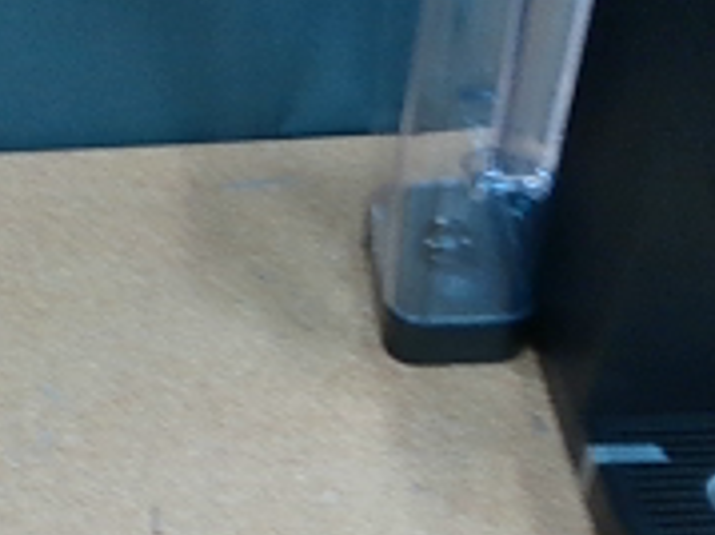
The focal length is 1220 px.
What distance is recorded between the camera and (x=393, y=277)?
60.4cm

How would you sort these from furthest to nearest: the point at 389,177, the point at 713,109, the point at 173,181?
1. the point at 173,181
2. the point at 389,177
3. the point at 713,109

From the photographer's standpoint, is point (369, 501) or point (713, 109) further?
point (369, 501)

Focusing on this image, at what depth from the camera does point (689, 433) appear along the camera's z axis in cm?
56.8

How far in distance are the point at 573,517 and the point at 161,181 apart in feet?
1.06

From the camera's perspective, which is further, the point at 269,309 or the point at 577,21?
the point at 269,309

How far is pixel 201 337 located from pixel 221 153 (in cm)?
16.5

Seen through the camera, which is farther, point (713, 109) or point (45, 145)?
point (45, 145)

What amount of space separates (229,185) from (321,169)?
5.8 centimetres

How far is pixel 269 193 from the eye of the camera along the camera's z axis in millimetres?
734

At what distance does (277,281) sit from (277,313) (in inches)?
1.03

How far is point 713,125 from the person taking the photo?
429 millimetres

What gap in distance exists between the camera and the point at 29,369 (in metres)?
0.61

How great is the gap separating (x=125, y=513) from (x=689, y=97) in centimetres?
29.9

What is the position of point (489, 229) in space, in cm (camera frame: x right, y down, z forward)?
(6.3, -1.8, 58.8)

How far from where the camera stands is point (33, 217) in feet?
2.31

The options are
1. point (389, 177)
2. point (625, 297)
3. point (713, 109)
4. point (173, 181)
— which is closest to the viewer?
point (713, 109)

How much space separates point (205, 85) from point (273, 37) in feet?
0.17

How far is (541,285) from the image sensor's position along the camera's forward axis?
615 millimetres

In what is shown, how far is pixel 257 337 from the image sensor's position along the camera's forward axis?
0.64 m

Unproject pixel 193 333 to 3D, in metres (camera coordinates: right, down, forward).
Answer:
(-0.086, 0.035, 0.640)

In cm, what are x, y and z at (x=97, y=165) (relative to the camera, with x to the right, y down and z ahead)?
(-16.0, -6.3, 74.6)

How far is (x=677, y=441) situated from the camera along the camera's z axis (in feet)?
1.85
